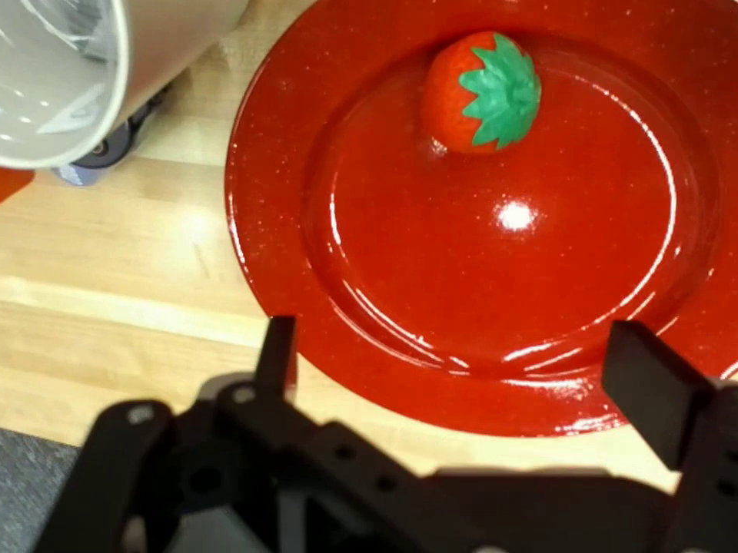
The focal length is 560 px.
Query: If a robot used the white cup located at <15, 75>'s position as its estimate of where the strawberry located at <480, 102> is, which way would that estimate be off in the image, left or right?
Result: Left
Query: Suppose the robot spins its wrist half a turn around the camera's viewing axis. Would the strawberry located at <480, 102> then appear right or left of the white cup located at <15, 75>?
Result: Left
